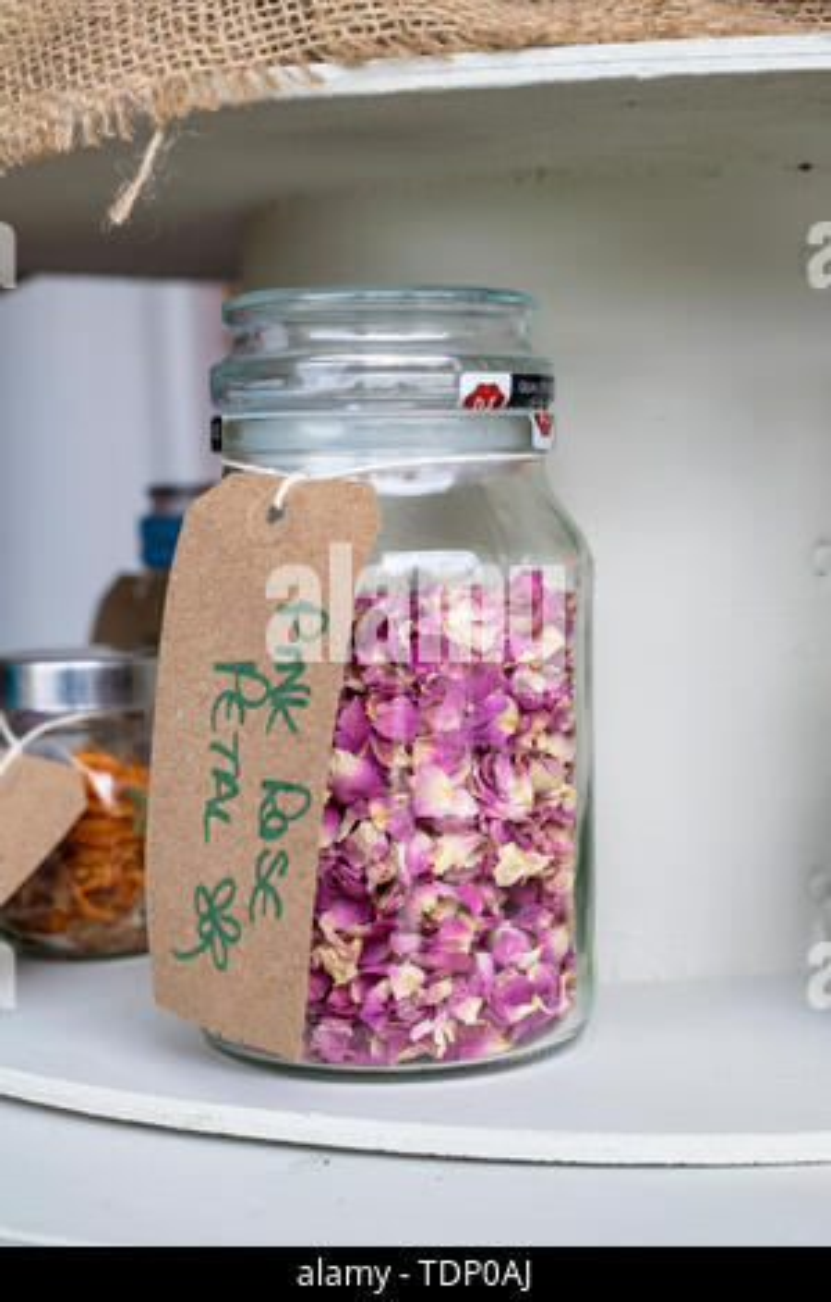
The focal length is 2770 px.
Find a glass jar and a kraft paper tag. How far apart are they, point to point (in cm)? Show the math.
Glass jar: pixel (436, 671), depth ≈ 63.1 cm
Kraft paper tag: pixel (247, 746), depth ≈ 63.1 cm
Offset in the image plane ≈ 4.6 cm
Depth offset = 63.1 − 63.1 = 0.0 cm
Total distance = √(offset in the image plane² + depth offset²) = √(4.6² + 0.0²) = 4.6 cm
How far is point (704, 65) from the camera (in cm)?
60.2
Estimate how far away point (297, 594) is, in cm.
62.2
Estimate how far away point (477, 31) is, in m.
0.604
